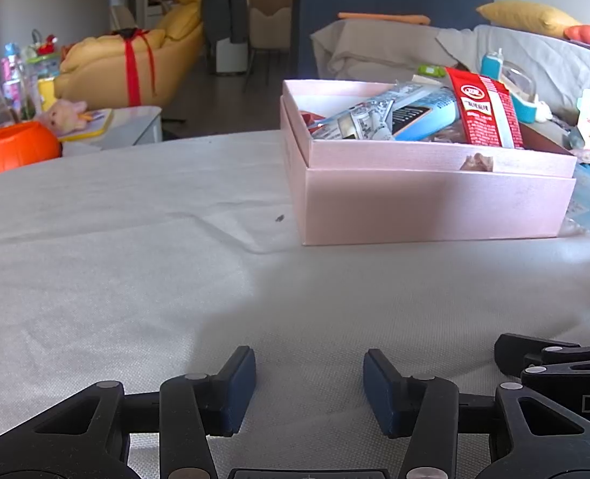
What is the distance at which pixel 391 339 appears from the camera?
177 mm

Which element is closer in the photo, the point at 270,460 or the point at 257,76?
the point at 270,460

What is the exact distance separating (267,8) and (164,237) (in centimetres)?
293.0

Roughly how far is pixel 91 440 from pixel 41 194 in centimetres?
31.9

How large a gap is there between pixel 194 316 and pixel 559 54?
56.39 inches

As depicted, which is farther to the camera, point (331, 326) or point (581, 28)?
point (581, 28)

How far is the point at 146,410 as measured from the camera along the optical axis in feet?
0.283

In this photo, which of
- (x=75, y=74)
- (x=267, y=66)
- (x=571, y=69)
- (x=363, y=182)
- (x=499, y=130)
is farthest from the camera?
(x=267, y=66)

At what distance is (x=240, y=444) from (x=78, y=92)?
5.799ft

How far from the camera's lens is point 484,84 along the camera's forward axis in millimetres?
285

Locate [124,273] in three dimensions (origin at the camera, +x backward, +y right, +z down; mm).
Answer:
(-215, -97, 18)

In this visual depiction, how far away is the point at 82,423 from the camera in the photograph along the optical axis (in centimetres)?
7.6

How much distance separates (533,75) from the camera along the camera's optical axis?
1.170 meters

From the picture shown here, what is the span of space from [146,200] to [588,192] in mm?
644

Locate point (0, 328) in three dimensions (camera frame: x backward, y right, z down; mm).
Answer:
(-170, -158, 44)

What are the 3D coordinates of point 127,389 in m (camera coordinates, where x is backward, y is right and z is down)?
(-0.148, -0.069, 0.061)

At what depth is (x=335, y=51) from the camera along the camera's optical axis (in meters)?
1.526

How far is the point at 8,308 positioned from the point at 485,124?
1.118 ft

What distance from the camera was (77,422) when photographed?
0.075m

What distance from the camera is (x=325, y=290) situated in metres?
0.207

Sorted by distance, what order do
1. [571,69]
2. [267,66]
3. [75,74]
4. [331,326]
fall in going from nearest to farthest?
[331,326]
[571,69]
[75,74]
[267,66]

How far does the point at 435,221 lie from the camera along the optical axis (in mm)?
237

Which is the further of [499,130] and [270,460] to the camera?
[499,130]
